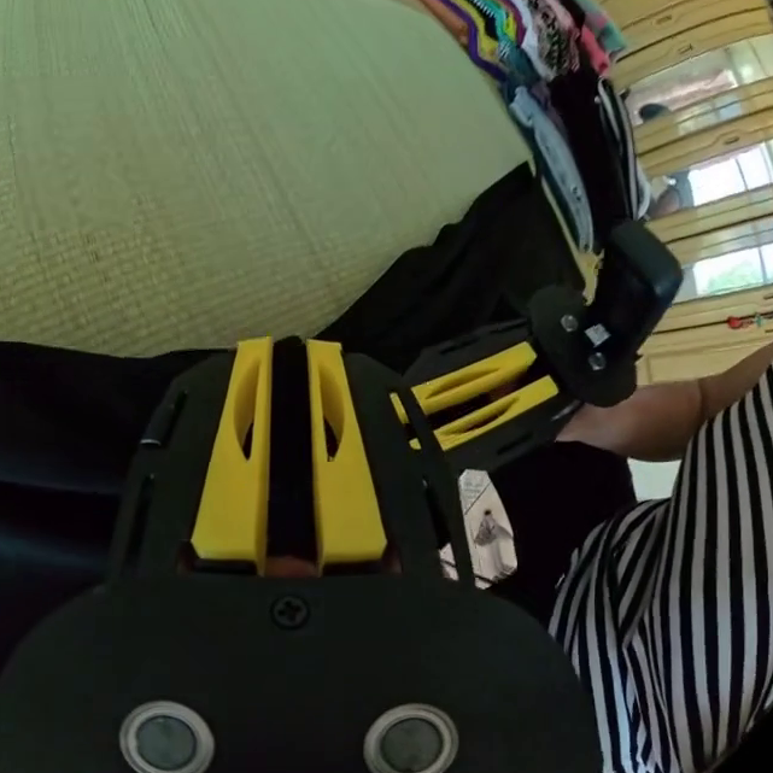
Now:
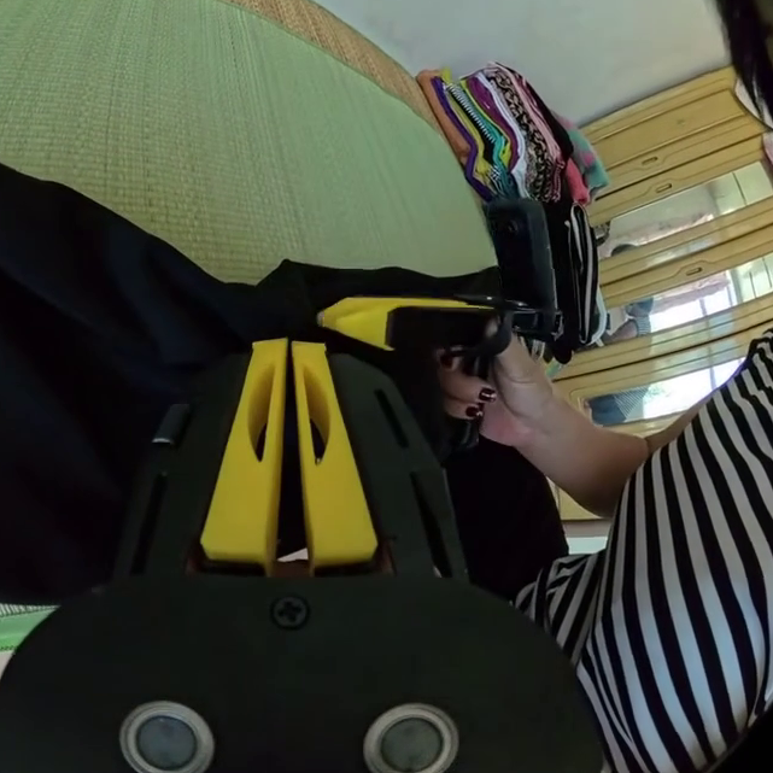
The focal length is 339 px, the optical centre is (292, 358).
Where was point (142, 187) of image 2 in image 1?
[81, 240]
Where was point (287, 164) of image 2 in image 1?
[250, 124]
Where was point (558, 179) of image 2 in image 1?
[575, 47]
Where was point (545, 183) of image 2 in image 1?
[561, 54]
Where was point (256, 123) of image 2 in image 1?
[197, 86]
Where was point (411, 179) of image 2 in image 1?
[409, 82]
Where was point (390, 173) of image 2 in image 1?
[381, 83]
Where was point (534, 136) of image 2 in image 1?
[538, 4]
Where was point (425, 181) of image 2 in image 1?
[425, 79]
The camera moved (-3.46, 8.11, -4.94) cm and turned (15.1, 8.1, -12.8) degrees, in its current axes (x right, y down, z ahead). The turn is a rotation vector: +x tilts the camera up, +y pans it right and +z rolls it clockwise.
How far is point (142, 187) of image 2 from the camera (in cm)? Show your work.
Match in image 1: (81, 240)
Lens distortion: too large to triangulate
Estimated depth ≈ 25.3 cm
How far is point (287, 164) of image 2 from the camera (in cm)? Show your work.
Match in image 1: (250, 124)
Lens distortion: too large to triangulate
Estimated depth ≈ 37.2 cm
